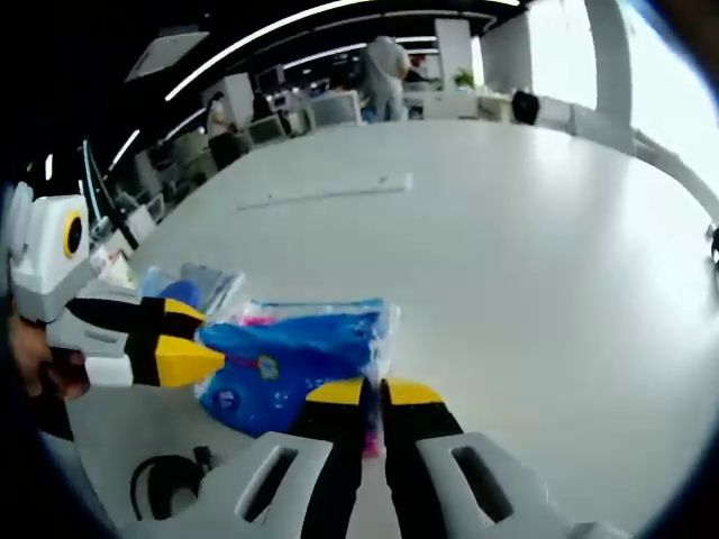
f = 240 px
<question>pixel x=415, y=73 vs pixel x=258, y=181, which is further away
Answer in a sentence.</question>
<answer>It would be pixel x=415, y=73.</answer>
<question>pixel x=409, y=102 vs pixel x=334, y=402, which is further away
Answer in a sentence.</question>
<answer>It would be pixel x=409, y=102.</answer>
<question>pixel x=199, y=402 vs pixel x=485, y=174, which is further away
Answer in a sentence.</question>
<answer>It would be pixel x=485, y=174.</answer>
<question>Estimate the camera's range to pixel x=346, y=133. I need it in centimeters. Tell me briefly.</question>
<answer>Roughly 67.9 centimetres from the viewpoint.</answer>
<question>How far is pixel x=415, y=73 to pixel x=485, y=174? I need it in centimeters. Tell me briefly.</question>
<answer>About 474.5 centimetres apart.</answer>
